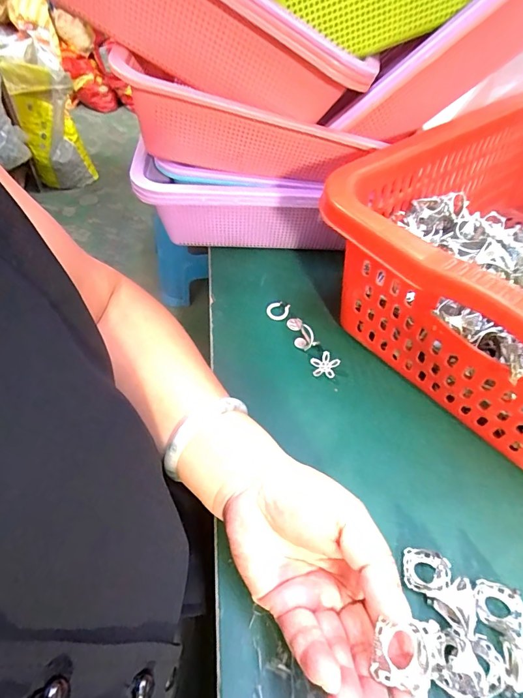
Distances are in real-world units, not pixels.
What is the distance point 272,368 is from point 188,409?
124 mm

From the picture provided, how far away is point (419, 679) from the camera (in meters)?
0.182

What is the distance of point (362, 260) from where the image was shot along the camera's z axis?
0.312 m

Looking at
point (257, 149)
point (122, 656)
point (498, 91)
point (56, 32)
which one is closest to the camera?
point (122, 656)

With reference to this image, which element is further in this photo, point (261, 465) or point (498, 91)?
point (498, 91)

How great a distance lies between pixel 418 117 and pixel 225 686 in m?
0.495

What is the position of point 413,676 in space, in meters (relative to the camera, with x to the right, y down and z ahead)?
(0.071, 0.152, 0.182)

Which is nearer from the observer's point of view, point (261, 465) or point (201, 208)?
point (261, 465)

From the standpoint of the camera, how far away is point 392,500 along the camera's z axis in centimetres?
29.6

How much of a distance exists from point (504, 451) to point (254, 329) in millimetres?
239

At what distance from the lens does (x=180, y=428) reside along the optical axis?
0.249 m

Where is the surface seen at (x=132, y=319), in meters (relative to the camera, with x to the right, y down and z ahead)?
(-0.095, -0.022, 0.291)

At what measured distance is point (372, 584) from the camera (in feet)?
0.607

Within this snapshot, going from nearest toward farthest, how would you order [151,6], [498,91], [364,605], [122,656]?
[122,656], [364,605], [151,6], [498,91]

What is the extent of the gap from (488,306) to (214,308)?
0.849 ft

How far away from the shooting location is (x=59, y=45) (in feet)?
7.091

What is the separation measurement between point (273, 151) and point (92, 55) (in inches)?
99.28

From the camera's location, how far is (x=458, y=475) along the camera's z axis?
1.013 ft

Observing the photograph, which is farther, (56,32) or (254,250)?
(56,32)

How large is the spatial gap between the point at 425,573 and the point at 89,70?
2.881 meters

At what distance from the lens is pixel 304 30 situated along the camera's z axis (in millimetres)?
282

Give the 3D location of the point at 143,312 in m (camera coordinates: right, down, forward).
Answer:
(-0.090, -0.028, 0.299)

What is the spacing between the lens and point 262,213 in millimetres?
406
